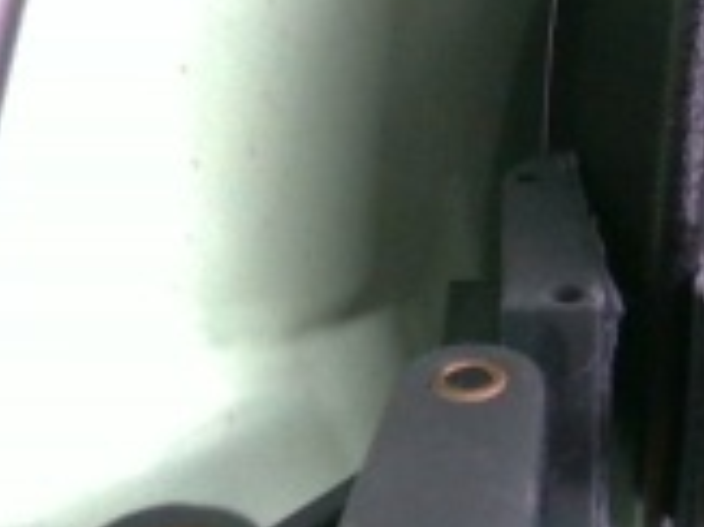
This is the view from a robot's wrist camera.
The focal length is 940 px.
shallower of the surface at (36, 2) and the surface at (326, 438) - the surface at (36, 2)
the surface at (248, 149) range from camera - 3.4 in
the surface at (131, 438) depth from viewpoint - 3.1 in
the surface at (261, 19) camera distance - 3.4 in
